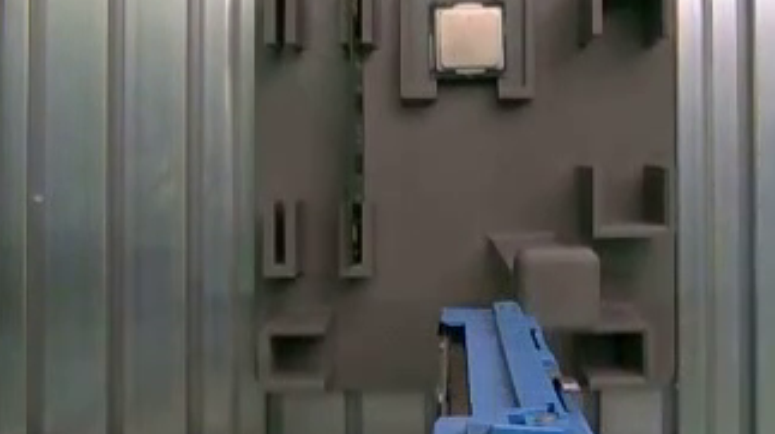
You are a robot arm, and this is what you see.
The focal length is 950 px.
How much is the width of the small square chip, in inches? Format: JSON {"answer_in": 1.3}
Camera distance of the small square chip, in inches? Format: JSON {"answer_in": 18.0}
